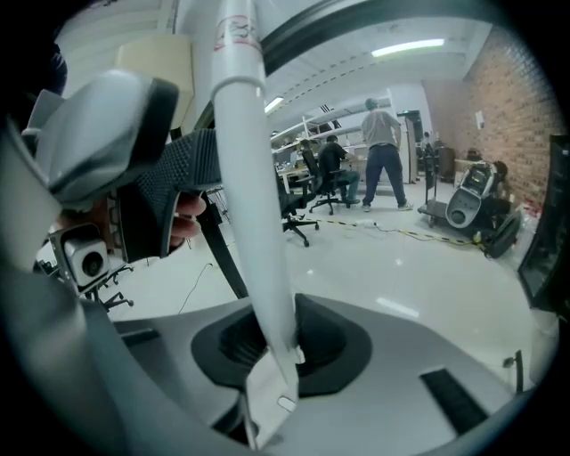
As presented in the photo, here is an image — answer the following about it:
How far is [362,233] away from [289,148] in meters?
3.339

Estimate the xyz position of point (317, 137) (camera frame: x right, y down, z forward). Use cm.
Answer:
(81.6, -215.0, 288.0)

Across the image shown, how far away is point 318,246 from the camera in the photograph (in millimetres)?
1256

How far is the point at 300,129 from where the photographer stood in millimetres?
3181

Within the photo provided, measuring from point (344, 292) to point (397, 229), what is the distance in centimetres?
98.3

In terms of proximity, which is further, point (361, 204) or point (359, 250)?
point (361, 204)

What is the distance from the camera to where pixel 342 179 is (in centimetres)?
195.4

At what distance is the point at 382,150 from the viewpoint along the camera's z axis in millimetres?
1341

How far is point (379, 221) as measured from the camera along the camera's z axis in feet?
4.587

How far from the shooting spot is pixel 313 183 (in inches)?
82.16

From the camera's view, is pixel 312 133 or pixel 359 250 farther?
pixel 312 133

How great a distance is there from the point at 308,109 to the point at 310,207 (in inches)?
128.31

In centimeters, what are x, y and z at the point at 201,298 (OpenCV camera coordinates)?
(-71.9, 63.9, 98.5)

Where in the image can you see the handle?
[253,196]

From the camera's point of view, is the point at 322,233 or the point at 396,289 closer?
the point at 396,289

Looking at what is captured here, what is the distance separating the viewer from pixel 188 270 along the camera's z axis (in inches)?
57.52

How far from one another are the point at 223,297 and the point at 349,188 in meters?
2.259

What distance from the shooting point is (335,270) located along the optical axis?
0.914m
